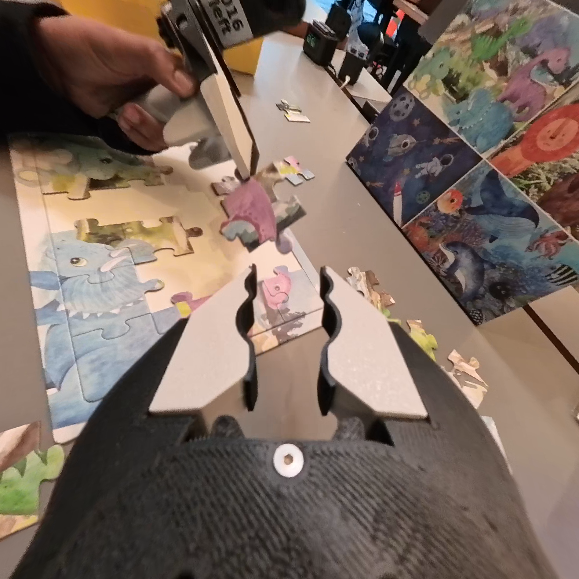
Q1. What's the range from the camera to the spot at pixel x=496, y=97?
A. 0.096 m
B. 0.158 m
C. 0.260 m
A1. C. 0.260 m

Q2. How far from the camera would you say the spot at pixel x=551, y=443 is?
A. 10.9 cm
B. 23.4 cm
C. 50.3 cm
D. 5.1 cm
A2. B. 23.4 cm

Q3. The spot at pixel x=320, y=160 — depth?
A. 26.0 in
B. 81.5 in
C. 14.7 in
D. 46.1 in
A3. C. 14.7 in

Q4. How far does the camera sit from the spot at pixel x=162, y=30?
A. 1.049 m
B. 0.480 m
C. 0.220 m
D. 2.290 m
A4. C. 0.220 m

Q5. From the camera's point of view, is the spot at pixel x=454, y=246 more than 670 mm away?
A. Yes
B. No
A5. B. No

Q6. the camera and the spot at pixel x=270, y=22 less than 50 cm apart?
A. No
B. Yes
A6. B. Yes

